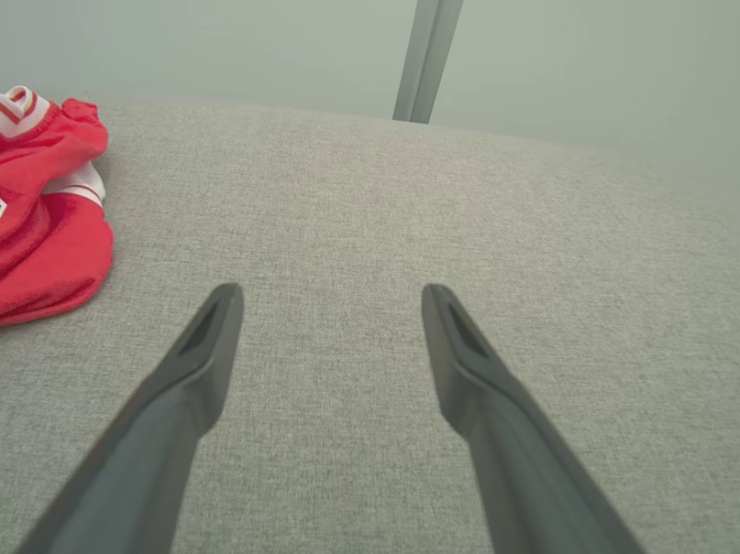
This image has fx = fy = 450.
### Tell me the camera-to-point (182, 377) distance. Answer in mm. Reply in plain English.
About 74 millimeters.

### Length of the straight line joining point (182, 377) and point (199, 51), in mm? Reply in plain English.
Somewhere around 751 millimeters.

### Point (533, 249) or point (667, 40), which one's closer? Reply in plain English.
I'd say point (533, 249).

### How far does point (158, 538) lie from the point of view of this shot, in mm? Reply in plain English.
Depth: 63 millimeters.

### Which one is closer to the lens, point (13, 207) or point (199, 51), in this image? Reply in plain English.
Point (13, 207), it seems.

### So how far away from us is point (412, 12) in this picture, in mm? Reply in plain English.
I'd say 697 millimeters.

